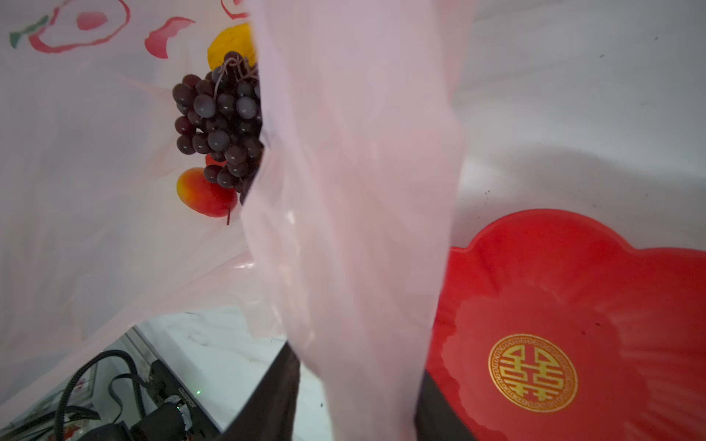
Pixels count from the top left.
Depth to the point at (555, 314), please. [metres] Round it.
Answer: ~0.20 m
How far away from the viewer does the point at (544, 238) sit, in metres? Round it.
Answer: ~0.17 m
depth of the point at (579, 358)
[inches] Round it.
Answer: ~8 in
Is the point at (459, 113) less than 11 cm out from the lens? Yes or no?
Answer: No
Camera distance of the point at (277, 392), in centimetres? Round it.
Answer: ~7 cm
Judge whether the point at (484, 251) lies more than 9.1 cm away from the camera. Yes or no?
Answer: Yes
